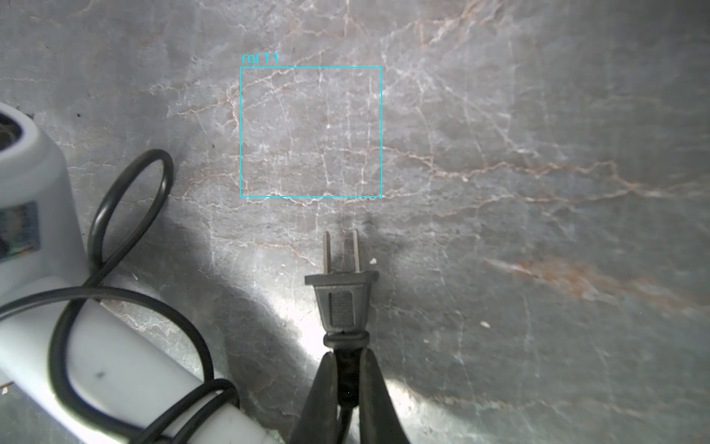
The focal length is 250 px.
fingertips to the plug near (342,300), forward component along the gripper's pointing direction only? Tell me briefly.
0.3 inches.
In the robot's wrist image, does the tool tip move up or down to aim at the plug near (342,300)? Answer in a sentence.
Go up to aim at the plug near (342,300).
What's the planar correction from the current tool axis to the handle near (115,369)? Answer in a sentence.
Shift 3.7 inches to the left and 0.2 inches down.
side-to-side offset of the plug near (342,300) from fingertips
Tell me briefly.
Something like 0.1 inches to the left.
